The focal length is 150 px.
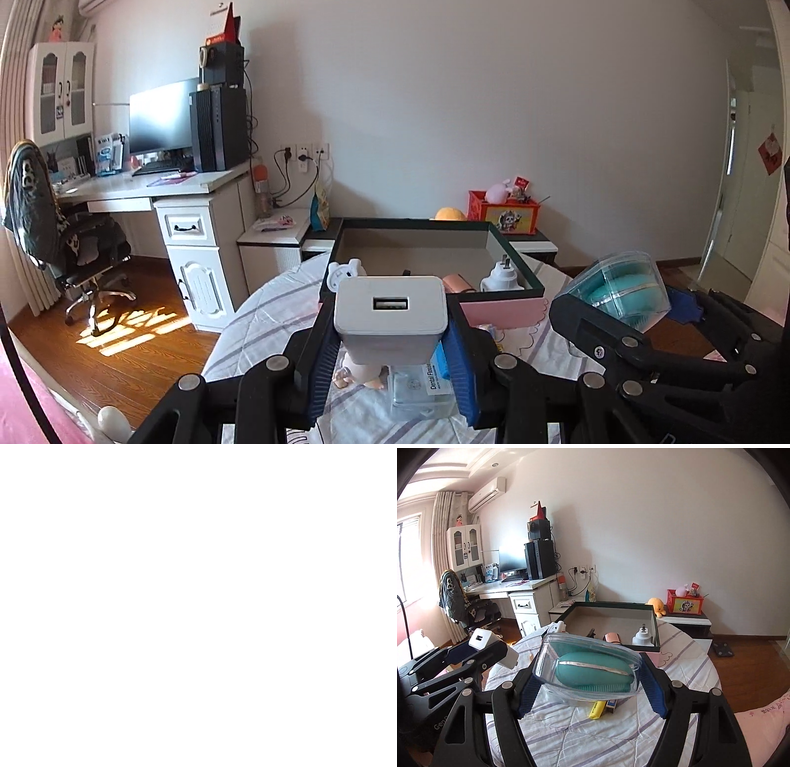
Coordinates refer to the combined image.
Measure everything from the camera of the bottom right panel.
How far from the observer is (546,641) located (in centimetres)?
9.5

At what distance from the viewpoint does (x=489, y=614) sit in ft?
5.084

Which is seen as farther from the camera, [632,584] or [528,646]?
[632,584]

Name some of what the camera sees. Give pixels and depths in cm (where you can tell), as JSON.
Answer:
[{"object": "low cabinet", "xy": [687, 621], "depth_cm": 105.8}, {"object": "charger", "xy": [481, 641], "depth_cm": 11.8}, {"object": "small carton", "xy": [612, 703], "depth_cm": 21.6}, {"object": "box", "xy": [657, 629]}, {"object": "rose-gold cylinder", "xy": [612, 637], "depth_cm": 34.7}, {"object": "white plug adapter", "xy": [642, 638], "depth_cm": 32.5}]

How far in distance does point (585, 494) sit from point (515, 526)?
3.200 feet

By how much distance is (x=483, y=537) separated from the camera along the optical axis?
1708 mm

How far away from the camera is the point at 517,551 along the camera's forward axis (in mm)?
1453

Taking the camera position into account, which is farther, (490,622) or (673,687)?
(490,622)

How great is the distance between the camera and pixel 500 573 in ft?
5.911

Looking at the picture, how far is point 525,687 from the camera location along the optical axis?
71 mm

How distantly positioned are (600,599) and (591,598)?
155 millimetres

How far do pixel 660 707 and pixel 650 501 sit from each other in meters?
1.573

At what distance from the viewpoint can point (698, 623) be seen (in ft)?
3.327

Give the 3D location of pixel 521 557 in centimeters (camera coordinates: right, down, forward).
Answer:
(-76.7, -65.6, 146.9)

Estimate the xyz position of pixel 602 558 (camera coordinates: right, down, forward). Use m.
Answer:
(0.110, -0.566, 1.407)

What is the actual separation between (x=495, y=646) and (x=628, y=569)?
4.670ft

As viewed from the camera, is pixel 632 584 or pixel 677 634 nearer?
pixel 677 634

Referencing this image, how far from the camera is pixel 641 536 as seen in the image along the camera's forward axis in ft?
3.974
